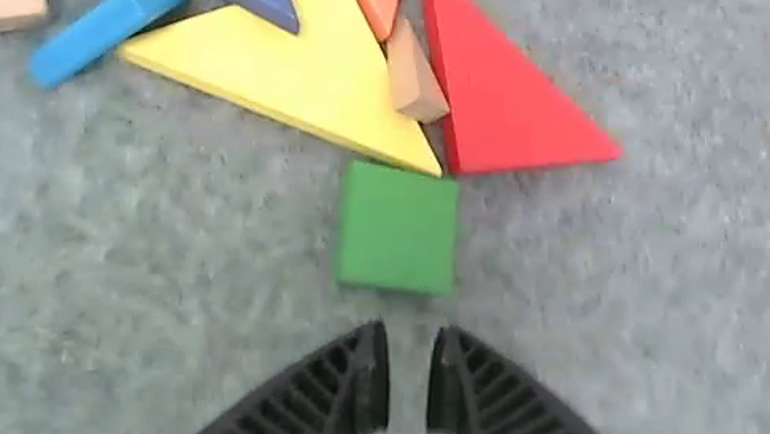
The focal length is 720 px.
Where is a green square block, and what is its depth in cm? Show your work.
Location: (396, 228)
Opposite edges: (391, 289), (403, 172)
Size in the image = sqrt((403 - 391)^2 + (289 - 172)^2) = 118 px
Actual size: about 3.5 cm
Depth = focal length * actual size / size in the image = 720 * 3.5 / 118 = 21.4 cm
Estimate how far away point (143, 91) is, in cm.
19.2
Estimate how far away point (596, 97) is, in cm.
26.3
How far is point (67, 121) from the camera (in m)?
0.18
